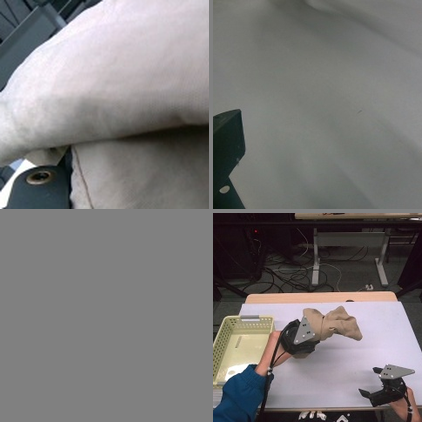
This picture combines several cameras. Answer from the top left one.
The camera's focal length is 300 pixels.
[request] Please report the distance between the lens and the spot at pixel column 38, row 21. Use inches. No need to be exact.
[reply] 74 inches
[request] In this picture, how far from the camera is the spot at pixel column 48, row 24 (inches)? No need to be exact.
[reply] 75 inches
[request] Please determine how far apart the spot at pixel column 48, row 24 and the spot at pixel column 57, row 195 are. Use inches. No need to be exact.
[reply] 76 inches
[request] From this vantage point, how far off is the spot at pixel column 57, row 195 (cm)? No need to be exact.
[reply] 8 centimetres
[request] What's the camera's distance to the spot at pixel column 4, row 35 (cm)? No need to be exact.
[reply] 211 centimetres
